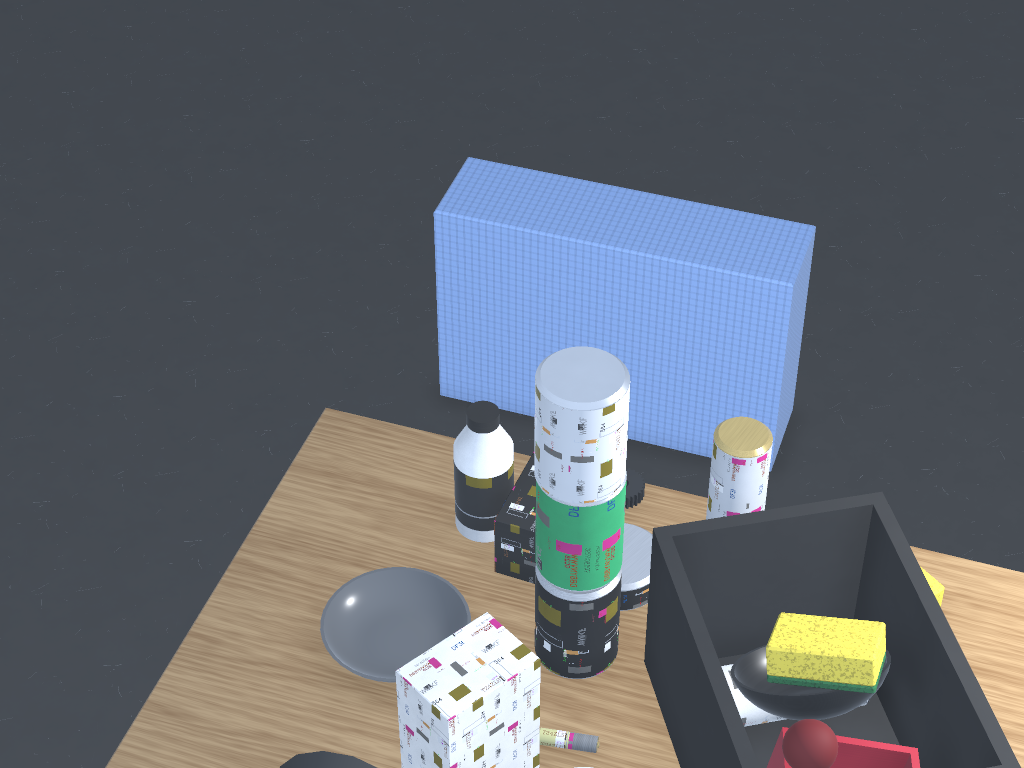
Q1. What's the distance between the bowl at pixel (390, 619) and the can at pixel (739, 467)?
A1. I'd say 0.34 m.

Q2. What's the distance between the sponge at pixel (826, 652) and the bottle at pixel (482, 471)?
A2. I'd say 0.39 m.

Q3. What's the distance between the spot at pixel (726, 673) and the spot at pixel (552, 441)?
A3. I'd say 0.28 m.

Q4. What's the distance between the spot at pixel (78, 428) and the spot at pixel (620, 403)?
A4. I'd say 2.01 m.

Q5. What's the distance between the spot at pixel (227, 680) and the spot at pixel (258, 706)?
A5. I'd say 0.04 m.

